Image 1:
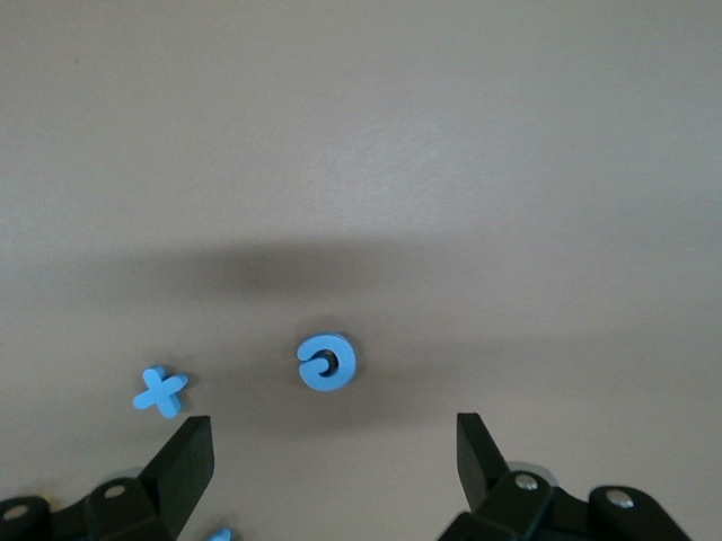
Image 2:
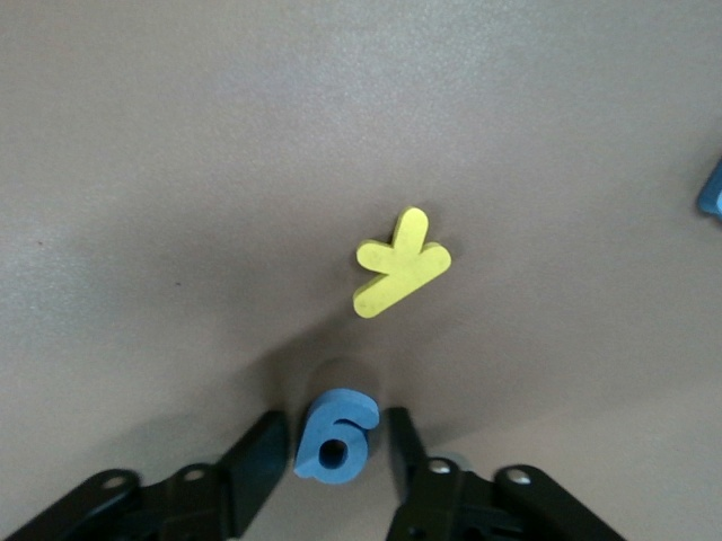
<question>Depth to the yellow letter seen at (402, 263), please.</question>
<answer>13.0 centimeters</answer>
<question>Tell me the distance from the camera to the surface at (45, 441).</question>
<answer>14.7 centimeters</answer>
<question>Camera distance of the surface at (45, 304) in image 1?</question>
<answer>24.0 centimeters</answer>
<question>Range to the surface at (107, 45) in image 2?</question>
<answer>12.0 centimeters</answer>
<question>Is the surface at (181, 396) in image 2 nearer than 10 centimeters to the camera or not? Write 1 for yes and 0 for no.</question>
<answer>0</answer>
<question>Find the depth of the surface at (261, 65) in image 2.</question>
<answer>12.3 centimeters</answer>
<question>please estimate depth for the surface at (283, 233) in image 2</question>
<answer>13.4 centimeters</answer>
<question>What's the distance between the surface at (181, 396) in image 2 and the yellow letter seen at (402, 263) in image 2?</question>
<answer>8.6 centimeters</answer>
